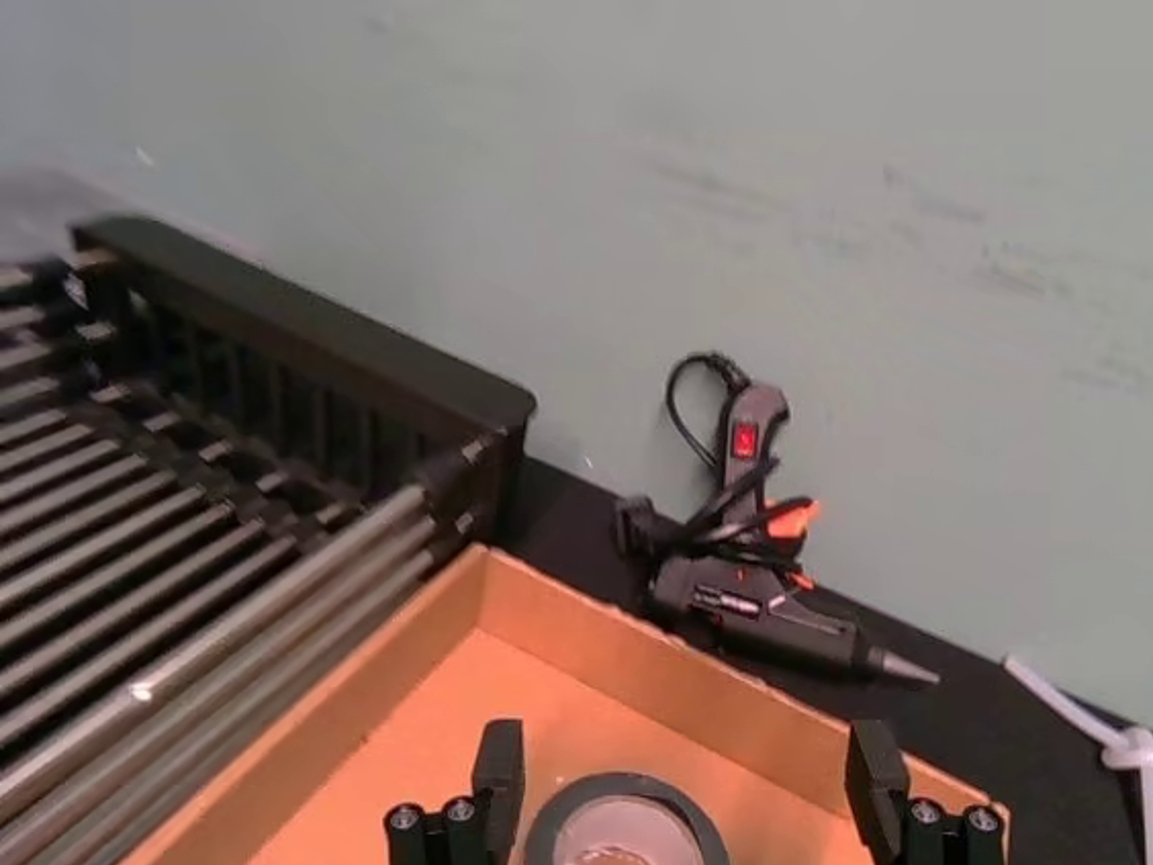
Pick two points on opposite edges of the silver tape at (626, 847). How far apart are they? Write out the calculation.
Physical size ≈ 5.5 cm
Edges: (527, 859), (717, 831)
Size in pixels = √((717 - 527)² + (859 - 831)²) = 192 px
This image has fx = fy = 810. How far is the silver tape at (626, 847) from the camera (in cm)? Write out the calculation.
Depth = focal length · physical size / size in pixels = 810 · 5.5 / 192 = 23.2 cm
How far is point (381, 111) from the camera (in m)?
0.361
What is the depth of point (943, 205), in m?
0.283
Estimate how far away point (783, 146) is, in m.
0.296
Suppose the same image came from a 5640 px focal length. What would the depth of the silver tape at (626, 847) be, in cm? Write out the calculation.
Depth = focal length · physical size / size in pixels = 5640 · 5.5 / 192 = 161.6 cm
